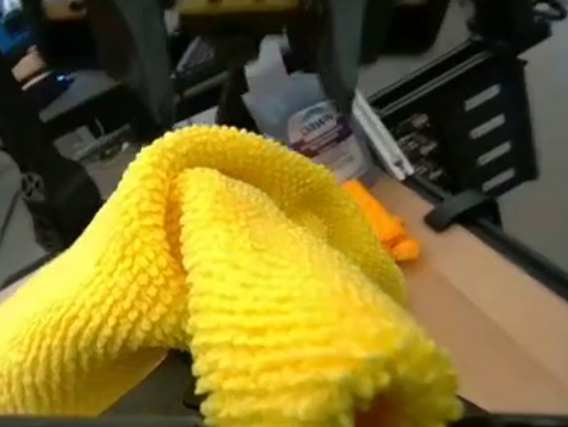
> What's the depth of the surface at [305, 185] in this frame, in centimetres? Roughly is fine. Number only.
11
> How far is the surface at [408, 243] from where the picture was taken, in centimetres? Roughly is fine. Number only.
46
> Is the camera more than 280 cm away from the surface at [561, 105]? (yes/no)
no
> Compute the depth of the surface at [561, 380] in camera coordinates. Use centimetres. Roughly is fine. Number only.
33
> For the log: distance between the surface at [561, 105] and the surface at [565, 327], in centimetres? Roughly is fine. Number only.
205
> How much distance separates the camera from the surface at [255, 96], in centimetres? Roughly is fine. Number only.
54
